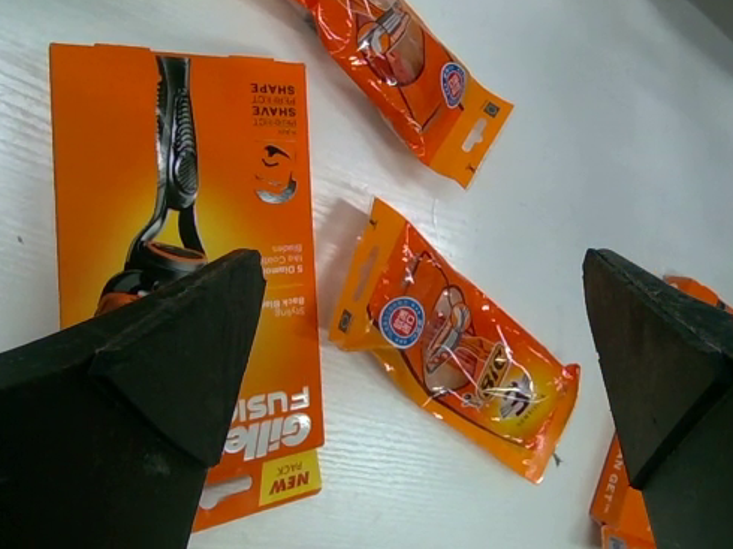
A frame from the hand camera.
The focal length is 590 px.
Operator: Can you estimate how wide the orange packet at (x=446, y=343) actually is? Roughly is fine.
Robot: 0.07 m
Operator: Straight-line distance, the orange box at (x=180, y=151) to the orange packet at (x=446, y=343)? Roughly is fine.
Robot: 0.16 m
